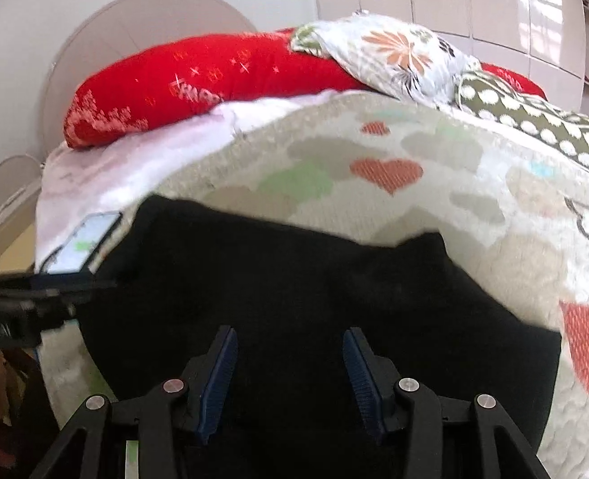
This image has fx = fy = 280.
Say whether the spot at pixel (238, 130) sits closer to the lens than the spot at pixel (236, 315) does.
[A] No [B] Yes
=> A
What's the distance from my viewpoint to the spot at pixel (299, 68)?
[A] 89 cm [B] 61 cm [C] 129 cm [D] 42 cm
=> B
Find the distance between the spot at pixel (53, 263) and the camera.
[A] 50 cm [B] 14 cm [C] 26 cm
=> C
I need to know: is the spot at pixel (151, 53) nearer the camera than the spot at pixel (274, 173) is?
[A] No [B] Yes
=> A
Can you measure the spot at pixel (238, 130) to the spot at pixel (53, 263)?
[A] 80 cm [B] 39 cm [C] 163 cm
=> B
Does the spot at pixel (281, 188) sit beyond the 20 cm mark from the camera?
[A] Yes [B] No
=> A
